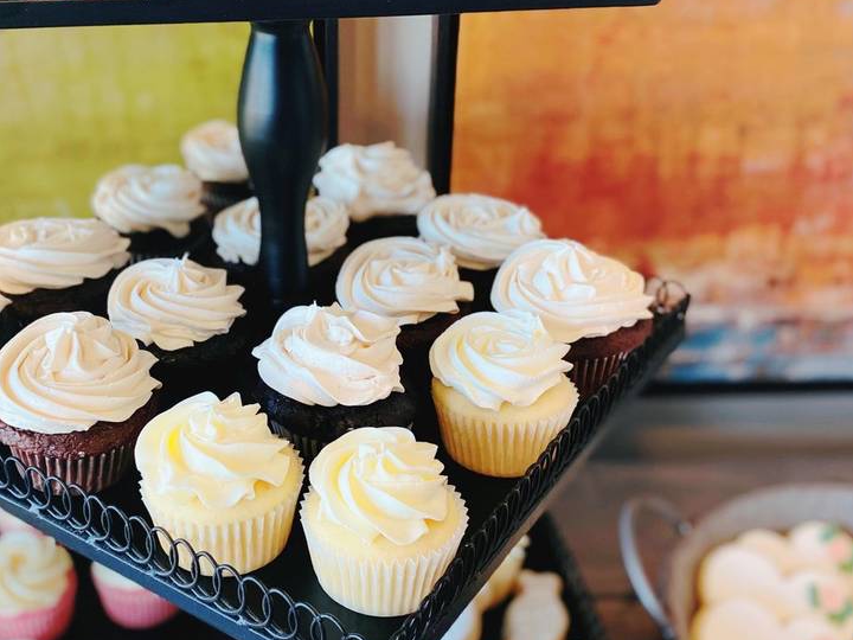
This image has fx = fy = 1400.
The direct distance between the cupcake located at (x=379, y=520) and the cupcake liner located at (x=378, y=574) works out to 20 mm.
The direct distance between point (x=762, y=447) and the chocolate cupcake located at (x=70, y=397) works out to 584 mm.
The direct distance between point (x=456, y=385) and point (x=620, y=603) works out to 339 mm.
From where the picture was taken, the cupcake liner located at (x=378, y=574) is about 520 mm away.
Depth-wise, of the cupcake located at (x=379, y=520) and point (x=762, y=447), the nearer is the cupcake located at (x=379, y=520).
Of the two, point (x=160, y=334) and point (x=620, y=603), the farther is point (x=620, y=603).
